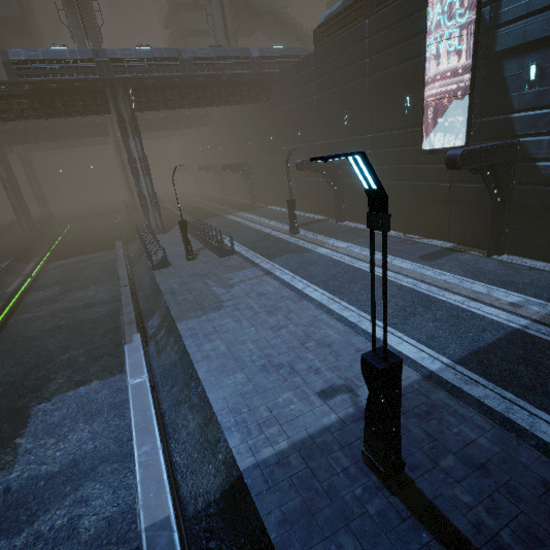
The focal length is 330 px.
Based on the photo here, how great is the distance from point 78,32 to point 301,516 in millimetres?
42188

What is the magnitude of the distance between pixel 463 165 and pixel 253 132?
29.0 m

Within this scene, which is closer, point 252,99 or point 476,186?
point 476,186

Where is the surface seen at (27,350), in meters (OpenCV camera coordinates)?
(-11.07, 3.41, 14.83)

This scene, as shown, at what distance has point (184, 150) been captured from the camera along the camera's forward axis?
71.2 metres

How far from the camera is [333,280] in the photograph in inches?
589

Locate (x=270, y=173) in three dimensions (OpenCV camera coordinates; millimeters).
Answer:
(-466, -10794, 35668)

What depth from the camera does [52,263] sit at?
30.0m

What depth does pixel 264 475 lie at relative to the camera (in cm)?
630

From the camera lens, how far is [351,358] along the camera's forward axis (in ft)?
30.8

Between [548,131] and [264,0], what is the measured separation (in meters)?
40.2

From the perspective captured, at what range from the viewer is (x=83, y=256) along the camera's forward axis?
3067 centimetres

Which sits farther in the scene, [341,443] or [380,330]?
[380,330]

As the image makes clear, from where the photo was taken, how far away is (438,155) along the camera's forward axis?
55.9ft

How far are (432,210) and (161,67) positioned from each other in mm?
22753

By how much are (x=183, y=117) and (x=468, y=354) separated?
157 ft

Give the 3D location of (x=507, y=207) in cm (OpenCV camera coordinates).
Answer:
(1016, -292, 1434)

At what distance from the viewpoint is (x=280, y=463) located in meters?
6.49

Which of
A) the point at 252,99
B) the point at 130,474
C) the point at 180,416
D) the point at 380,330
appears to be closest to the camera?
the point at 130,474

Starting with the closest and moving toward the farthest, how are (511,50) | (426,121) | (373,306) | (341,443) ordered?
(373,306) < (341,443) < (511,50) < (426,121)

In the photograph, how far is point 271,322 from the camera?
39.4ft

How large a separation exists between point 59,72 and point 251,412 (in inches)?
1080

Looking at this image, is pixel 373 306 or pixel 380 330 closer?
pixel 373 306
